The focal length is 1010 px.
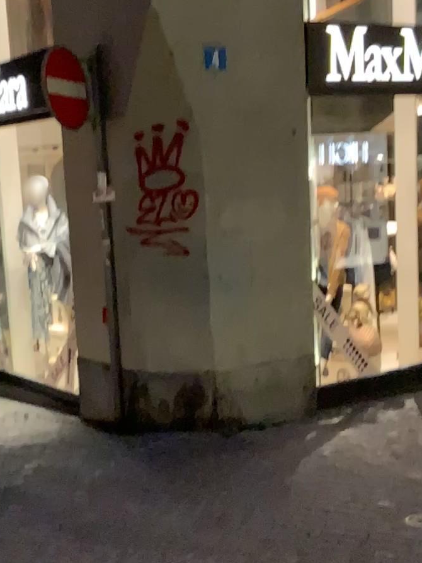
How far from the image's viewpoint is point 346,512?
4.93 m

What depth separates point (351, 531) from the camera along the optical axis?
4637mm

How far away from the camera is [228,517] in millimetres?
4877

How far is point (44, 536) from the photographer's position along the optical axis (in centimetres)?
457
